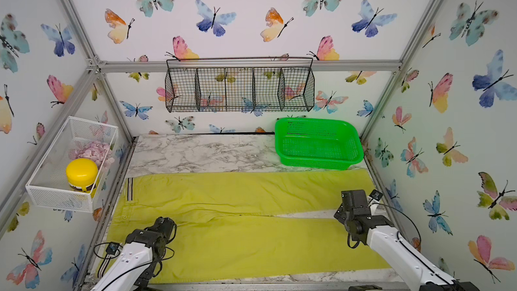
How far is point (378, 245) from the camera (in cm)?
57.1
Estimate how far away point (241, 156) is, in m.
1.17
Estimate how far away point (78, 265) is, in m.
0.88
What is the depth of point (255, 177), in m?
1.09
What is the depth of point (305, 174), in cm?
110.0
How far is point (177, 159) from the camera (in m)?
1.16
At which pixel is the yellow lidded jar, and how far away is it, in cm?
(81, 173), 64.2 cm
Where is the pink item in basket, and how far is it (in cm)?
(101, 152), 70.1 cm
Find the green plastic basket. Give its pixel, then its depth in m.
(319, 143), 1.215 m
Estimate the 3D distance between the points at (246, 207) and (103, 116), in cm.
71.6
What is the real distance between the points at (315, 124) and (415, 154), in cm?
41.5
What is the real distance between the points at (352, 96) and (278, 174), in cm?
46.9
